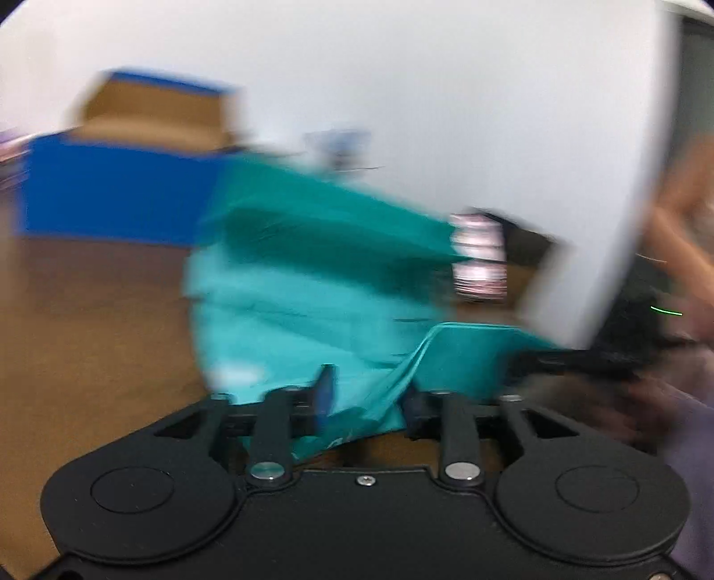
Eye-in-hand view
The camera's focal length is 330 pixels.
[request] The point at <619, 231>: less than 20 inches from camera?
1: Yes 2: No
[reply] 2
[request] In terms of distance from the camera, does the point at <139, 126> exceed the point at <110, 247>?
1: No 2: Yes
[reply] 2
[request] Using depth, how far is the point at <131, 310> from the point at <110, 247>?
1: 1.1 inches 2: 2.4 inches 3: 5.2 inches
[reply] 3
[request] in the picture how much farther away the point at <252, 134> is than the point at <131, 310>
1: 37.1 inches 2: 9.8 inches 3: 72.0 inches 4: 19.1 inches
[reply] 4
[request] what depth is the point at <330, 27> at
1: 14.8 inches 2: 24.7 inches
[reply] 2
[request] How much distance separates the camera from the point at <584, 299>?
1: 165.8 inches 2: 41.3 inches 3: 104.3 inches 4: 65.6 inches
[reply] 2
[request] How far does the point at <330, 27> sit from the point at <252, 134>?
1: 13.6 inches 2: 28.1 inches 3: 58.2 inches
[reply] 1
